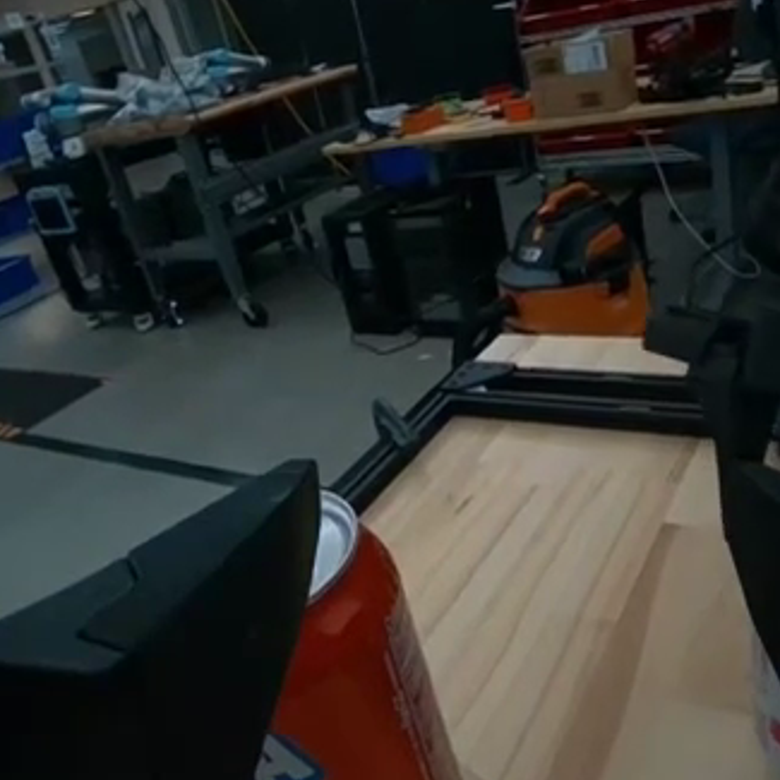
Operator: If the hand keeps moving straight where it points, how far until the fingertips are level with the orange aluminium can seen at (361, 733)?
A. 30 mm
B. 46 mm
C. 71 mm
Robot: B.
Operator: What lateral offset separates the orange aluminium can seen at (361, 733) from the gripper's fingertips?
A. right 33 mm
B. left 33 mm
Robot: B.
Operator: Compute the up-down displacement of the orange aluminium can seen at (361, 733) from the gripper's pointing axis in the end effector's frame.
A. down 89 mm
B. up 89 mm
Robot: A.
